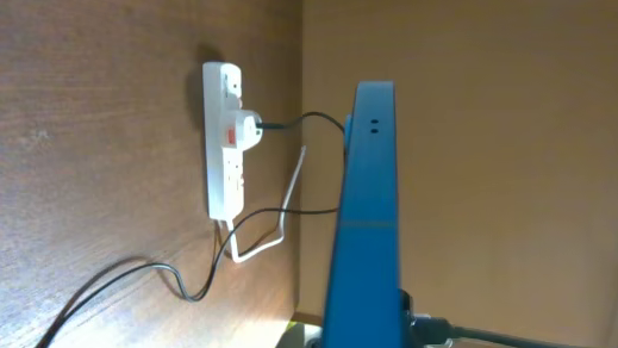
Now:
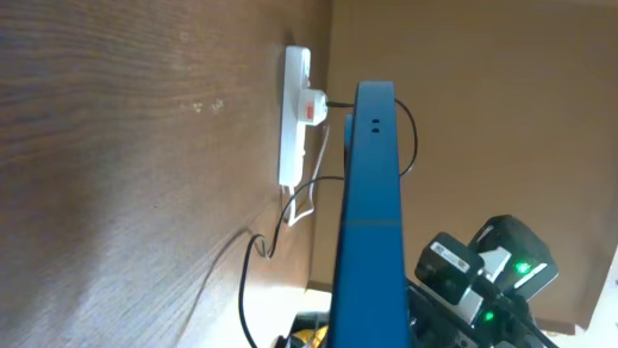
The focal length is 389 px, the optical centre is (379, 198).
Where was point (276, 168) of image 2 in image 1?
[203, 199]
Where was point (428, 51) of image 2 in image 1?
[407, 61]
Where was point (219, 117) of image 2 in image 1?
[49, 151]
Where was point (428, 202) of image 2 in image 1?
[417, 226]
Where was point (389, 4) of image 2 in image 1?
[363, 12]
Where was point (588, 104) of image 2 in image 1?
[597, 110]
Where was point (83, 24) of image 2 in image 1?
out of view
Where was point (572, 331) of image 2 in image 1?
out of view
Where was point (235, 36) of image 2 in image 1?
[75, 52]
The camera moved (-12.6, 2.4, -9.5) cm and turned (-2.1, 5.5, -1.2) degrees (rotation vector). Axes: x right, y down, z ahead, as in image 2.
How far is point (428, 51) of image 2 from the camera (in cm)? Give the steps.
In image 1: (407, 61)
Lens distortion: small
With the camera's turn undone = (407, 61) rotated by (2.1, -5.5, 1.2) degrees = (373, 45)
Disparity in x = 373 - 428 = -55 px
Pixels from centre = 373 - 379 = -6 px
Depth = (focal length × move right - pixels from centre × move ahead) / disparity = (389 × (-12.6) - (-6) × (-9.5)) / (-55) = (-4901.4 - 57) / (-55) = -4958.4 / (-55) = 90.2 cm
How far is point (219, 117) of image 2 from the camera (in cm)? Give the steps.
In image 1: (49, 151)
Lens distortion: small
With the camera's turn undone = (49, 151) rotated by (2.1, -5.5, 1.2) degrees = (-22, 123)
Disparity in x = -22 - 219 = -241 px
Pixels from centre = -22 - 379 = -401 px
Depth = (focal length × move right - pixels from centre × move ahead) / disparity = (389 × (-12.6) - (-401) × (-9.5)) / (-241) = (-4901.4 - 3809.5) / (-241) = -8710.9 / (-241) = 36.1 cm
